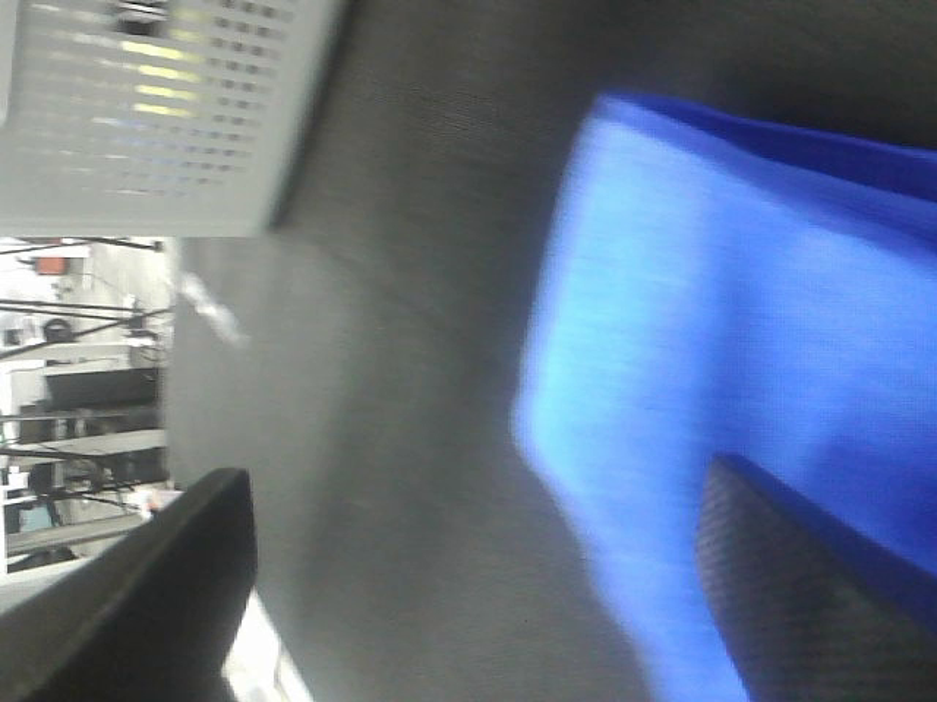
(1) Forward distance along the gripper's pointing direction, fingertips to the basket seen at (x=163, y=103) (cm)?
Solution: Around 26 centimetres to go.
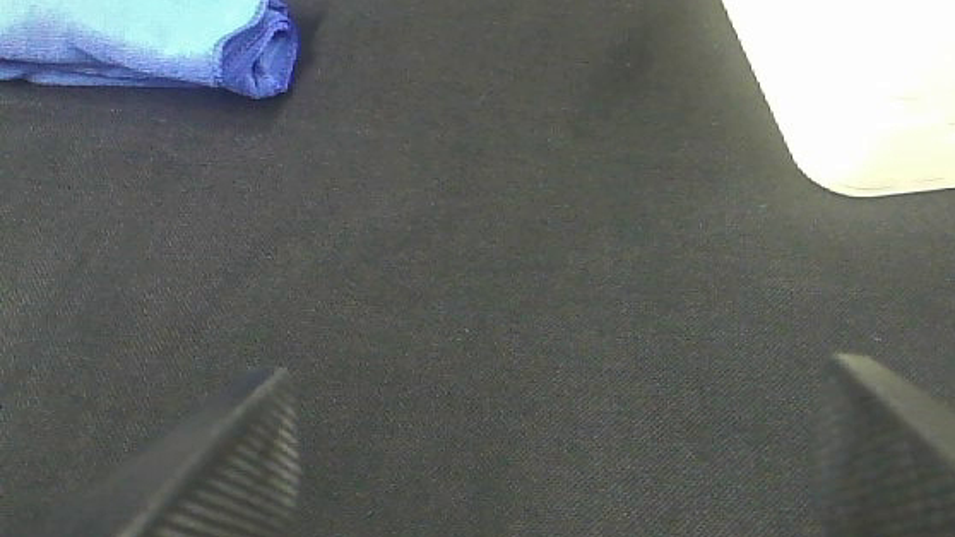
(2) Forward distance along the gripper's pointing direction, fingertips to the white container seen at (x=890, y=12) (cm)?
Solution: Around 25 centimetres to go.
